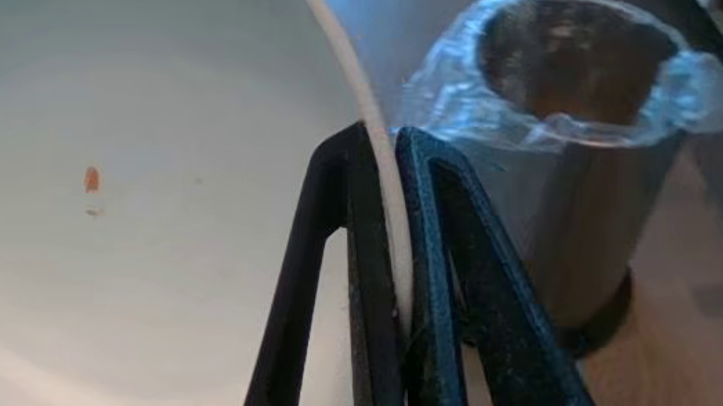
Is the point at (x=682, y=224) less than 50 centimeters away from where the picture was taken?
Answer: no
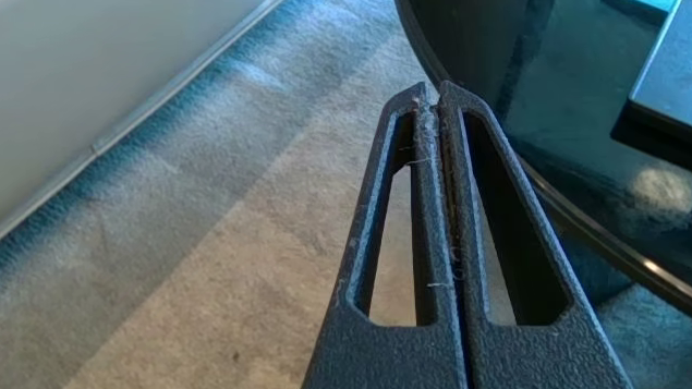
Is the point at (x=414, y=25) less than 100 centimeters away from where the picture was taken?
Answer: yes
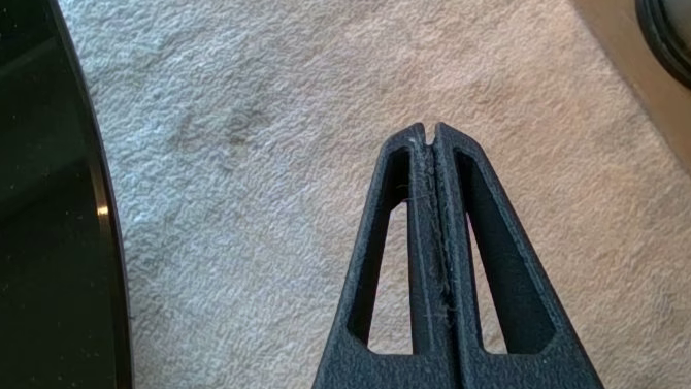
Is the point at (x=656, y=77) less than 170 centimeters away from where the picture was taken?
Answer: yes
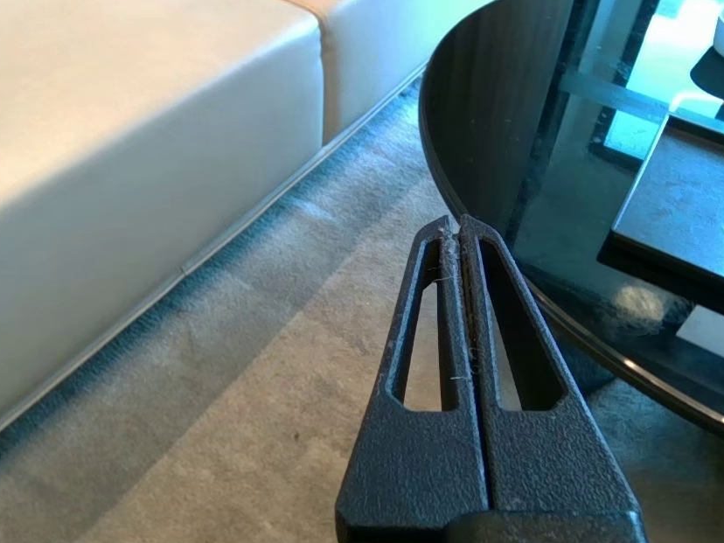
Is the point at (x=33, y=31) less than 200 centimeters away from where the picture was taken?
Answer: yes
